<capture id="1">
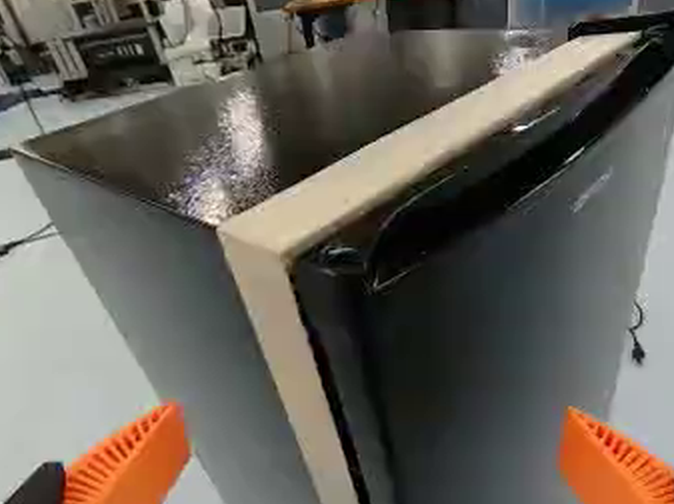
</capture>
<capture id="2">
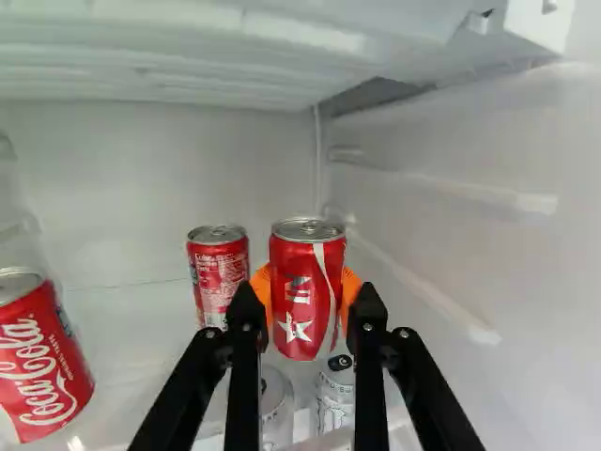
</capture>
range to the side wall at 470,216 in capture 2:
15 centimeters
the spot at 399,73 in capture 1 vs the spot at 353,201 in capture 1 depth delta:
22 centimeters
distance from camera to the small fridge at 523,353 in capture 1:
33 centimeters
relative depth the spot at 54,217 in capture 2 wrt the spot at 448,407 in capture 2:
18 centimeters
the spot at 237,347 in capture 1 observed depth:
30 centimeters
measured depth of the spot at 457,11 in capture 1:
308 centimeters
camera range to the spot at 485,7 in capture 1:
335 centimeters
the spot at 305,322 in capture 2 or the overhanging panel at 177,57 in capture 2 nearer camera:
the overhanging panel at 177,57 in capture 2
